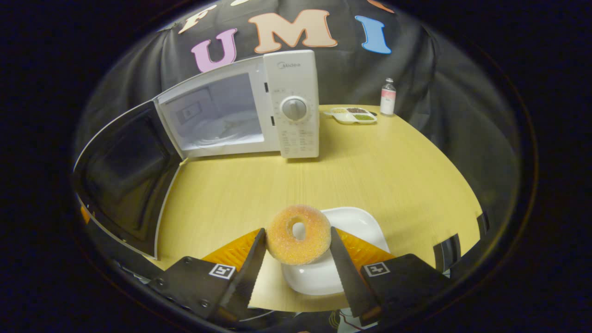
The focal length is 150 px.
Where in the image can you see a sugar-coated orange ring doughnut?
(298, 233)

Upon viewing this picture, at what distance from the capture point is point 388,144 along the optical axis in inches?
14.16

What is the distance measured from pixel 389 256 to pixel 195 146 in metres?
0.484

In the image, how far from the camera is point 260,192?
276 mm

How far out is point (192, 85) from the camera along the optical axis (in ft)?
0.693

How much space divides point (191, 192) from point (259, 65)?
0.342 m

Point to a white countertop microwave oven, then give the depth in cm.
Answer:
[259,108], 27.3 cm

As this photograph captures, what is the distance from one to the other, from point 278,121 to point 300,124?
0.043 metres

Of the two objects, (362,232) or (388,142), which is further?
(388,142)

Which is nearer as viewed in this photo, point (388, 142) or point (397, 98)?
point (388, 142)

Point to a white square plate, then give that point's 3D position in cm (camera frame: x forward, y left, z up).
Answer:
(356, 226), at (19.8, -9.1, -9.9)

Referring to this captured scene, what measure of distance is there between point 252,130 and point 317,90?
0.689 feet

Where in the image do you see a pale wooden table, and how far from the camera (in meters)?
(370, 166), 0.301 meters

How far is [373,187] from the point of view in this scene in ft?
0.842

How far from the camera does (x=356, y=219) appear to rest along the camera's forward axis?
0.207 meters

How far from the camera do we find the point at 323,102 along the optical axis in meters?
0.651

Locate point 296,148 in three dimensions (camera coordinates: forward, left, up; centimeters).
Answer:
(30.9, 0.0, 5.0)

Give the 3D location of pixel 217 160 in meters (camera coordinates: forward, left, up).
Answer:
(0.373, 0.223, 0.030)

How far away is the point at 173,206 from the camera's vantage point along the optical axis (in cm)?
25.3

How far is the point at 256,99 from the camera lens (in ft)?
0.848

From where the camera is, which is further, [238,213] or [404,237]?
[238,213]
